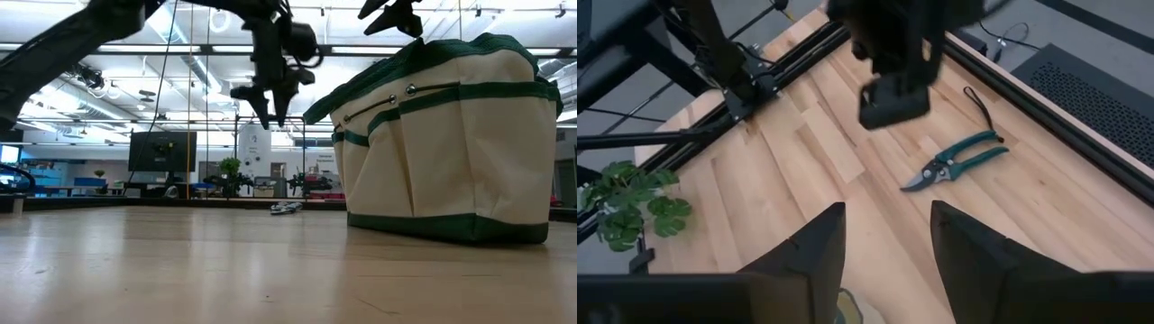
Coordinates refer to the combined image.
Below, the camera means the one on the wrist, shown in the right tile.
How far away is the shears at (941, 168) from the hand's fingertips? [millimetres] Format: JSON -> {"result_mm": 360}
